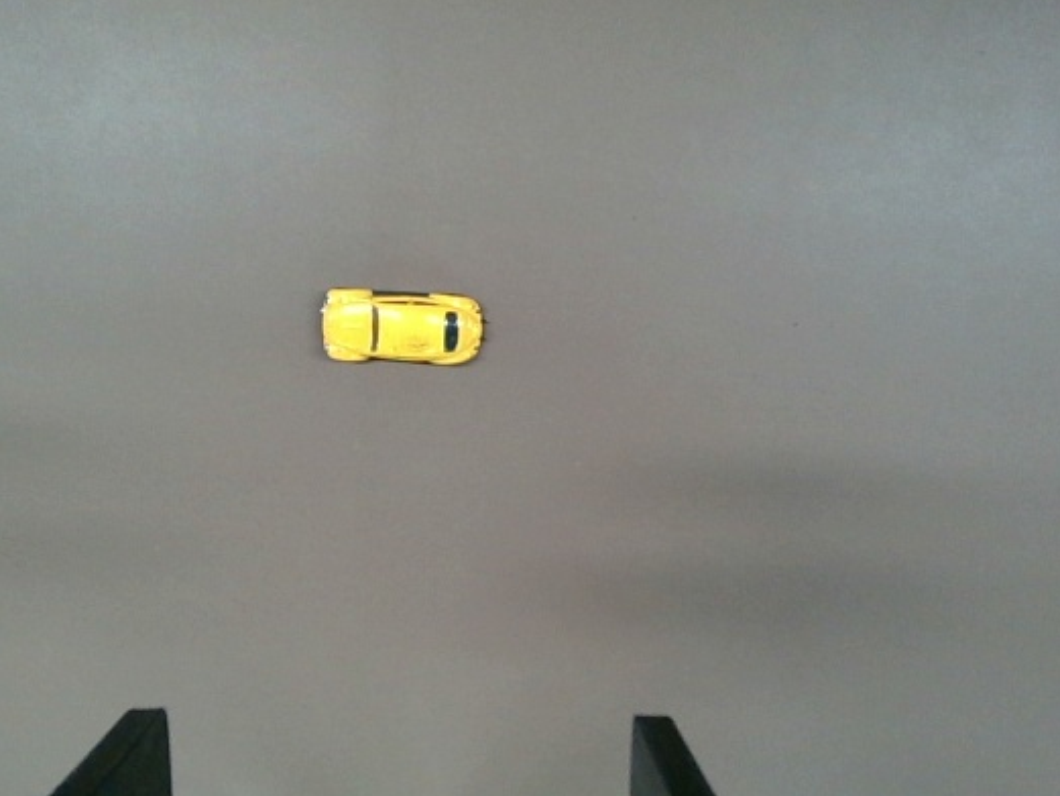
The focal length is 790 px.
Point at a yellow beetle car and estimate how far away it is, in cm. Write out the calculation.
Location: (369, 324)
Endpoints: (321, 324), (482, 330)
Size in the image = √((482 - 321)² + (330 - 324)²) = 161 px
Actual size ≈ 10.5 cm
Depth = focal length · actual size / size in the image = 790 · 10.5 / 161 = 51.5 cm
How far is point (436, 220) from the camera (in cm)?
52.0
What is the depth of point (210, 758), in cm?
62.6
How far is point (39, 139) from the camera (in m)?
0.510
